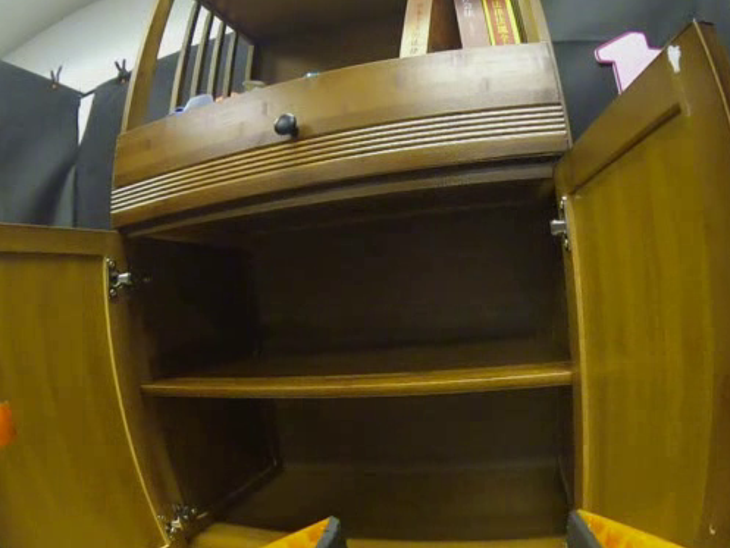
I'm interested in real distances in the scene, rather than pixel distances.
The distance from the point at 598,83 to the point at 513,144 is 70 centimetres.
Measured from the camera, the point at 598,83 is 91 centimetres away.
In camera coordinates, the point at 140,119 has a depth of 66 centimetres.
The straight-line distance between the point at 159,219 and the point at 663,253 is 57 centimetres.
Seen from the camera, the point at 159,219 lies at a depth of 58 centimetres.
Judging by eye, the point at 663,253 is 22 centimetres from the camera.
Seen from the camera, the point at 513,144 lies at a depth of 43 centimetres.
